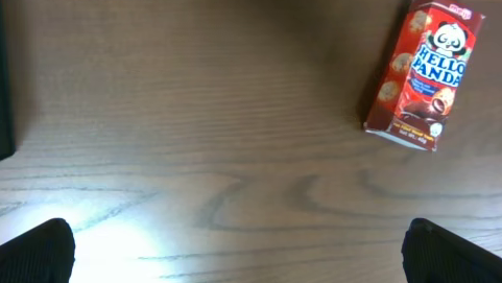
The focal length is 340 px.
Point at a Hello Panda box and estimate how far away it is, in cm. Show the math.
Pixel: (424, 73)
Edges: (391, 57), (460, 82)
Size in pixels = √((460 − 391)² + (82 − 57)²) = 73 px
Real size ≈ 6.6 cm
Distance from the camera = focal length × real size / size in pixels = 340 × 6.6 / 73 = 30.7 cm
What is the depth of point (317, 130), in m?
0.344
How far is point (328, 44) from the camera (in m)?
0.341
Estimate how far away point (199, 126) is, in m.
0.315
